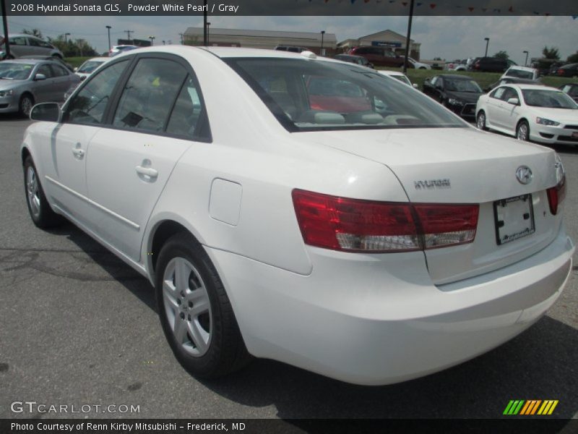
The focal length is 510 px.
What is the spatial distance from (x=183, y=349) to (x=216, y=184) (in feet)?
3.07

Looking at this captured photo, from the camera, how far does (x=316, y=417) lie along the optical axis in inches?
94.1

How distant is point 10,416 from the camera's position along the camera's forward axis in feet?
7.72

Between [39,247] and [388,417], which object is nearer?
[388,417]

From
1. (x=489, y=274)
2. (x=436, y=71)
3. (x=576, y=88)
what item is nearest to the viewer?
(x=489, y=274)

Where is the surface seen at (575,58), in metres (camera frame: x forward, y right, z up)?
(67.06, 37.35, 20.58)

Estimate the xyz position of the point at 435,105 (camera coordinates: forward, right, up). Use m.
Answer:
(3.32, 0.94, 0.72)

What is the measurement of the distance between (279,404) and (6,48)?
95.8ft

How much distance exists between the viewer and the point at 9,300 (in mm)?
3508

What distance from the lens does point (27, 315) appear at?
10.8 ft

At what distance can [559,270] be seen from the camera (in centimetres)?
242

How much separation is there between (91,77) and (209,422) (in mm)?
2835

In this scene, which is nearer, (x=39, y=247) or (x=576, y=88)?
(x=39, y=247)

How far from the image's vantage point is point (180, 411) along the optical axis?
7.92 feet

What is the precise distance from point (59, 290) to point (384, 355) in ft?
8.85

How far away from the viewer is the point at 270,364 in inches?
111

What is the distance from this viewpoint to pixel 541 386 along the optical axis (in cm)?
265

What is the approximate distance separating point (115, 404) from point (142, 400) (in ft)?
0.40

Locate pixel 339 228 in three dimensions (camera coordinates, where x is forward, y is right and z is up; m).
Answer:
(1.90, 0.19, -0.04)

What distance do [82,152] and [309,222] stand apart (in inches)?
88.1

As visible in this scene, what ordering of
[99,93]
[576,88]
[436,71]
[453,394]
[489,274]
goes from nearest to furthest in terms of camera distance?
[489,274] → [453,394] → [99,93] → [576,88] → [436,71]

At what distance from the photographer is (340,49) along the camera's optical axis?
70.9 meters

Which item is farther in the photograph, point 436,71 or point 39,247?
point 436,71
